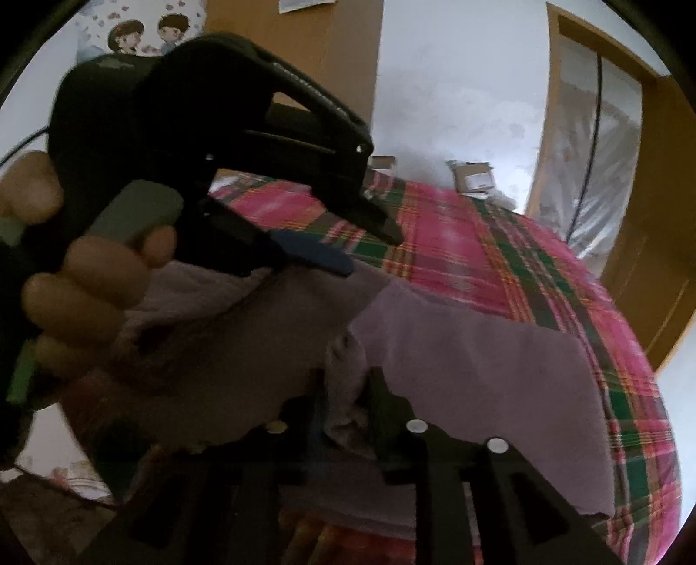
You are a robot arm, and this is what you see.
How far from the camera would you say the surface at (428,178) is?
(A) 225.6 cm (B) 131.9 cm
B
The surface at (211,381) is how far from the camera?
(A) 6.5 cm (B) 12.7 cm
B
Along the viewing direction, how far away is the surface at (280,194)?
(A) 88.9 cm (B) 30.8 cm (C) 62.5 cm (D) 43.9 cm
D
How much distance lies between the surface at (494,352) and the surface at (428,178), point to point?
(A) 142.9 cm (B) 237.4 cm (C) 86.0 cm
A
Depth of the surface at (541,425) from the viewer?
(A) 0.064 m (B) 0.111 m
B
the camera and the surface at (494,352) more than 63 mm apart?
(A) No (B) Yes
B
